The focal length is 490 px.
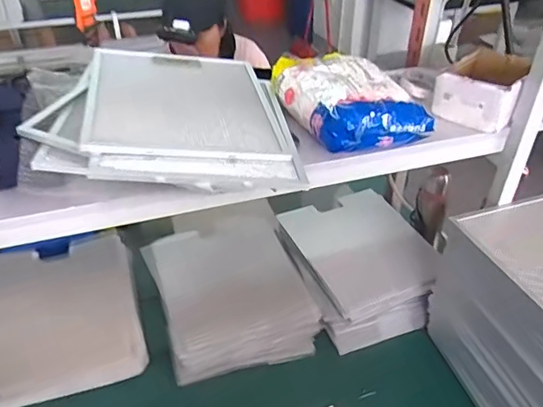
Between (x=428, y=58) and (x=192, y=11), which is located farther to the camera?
(x=192, y=11)

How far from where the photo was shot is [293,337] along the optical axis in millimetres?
1005

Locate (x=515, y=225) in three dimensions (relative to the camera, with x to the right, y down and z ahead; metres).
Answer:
(0.506, 0.045, 1.015)

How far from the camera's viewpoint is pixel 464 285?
867mm

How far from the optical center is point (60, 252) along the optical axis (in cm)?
108.6

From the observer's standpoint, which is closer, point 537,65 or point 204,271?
point 537,65

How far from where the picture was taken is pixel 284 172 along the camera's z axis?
68.2 centimetres

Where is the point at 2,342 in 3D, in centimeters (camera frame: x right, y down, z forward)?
(-49.9, 25.8, 92.4)

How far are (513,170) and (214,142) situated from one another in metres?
0.530

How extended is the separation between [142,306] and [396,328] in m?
0.545

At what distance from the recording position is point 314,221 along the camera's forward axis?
128.3cm

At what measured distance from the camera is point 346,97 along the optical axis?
734 mm

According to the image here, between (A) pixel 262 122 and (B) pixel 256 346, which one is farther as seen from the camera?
(B) pixel 256 346

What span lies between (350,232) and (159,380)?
0.568 m

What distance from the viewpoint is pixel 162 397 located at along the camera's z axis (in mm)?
1004

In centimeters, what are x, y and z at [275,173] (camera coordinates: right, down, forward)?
(0.5, -4.1, 67.0)

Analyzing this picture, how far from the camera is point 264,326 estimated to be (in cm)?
99.4

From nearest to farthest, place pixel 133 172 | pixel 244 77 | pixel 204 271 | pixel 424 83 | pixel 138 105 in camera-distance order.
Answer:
pixel 133 172 → pixel 138 105 → pixel 244 77 → pixel 424 83 → pixel 204 271

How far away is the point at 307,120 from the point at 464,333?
0.495 meters

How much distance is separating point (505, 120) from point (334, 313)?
0.495 meters

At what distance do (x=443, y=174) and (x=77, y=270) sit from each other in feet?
2.760

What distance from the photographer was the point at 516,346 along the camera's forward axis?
2.530 feet

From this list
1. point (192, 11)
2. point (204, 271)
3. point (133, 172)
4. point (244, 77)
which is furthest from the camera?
point (192, 11)
